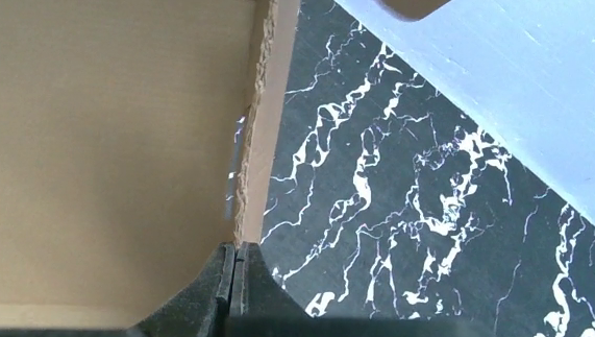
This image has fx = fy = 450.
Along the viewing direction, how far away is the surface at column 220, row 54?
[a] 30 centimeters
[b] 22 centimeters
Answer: [b]
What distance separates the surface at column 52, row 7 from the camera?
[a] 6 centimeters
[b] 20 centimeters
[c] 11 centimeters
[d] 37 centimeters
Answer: [b]
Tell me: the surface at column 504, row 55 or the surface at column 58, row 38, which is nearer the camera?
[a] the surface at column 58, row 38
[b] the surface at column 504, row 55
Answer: [a]
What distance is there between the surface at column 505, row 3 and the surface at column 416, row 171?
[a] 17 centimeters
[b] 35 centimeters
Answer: [a]
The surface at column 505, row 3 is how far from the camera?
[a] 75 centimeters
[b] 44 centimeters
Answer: [b]
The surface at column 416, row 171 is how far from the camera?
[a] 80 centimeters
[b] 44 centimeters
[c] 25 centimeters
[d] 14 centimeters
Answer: [b]
